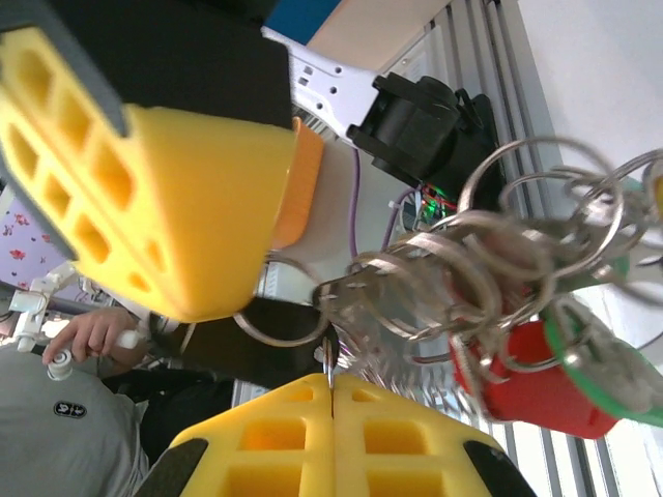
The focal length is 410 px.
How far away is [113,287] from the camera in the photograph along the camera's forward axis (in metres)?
0.085

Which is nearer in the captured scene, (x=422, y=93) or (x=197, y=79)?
(x=197, y=79)

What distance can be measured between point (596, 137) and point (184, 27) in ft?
1.197

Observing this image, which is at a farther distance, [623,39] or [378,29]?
[378,29]

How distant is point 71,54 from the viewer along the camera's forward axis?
6.3cm

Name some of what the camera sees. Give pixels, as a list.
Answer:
- keyring [488, 259]
- red key [539, 400]
- black key [248, 352]
- green key [622, 400]

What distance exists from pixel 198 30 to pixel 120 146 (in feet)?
0.102

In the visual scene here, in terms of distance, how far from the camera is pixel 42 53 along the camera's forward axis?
0.220 ft

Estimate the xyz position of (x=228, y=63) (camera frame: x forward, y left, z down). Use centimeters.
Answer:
(8.1, 2.0, -3.7)

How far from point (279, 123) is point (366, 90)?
292 millimetres

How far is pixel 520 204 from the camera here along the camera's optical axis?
379 millimetres

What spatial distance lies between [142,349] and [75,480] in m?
0.269

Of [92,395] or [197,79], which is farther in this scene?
[92,395]

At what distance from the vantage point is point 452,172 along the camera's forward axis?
1.246 feet

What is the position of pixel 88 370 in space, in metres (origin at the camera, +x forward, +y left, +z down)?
(0.969, 0.579, 0.292)

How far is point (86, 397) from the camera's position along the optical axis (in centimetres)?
89.1

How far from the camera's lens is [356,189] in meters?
0.612

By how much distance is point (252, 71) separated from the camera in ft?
0.278
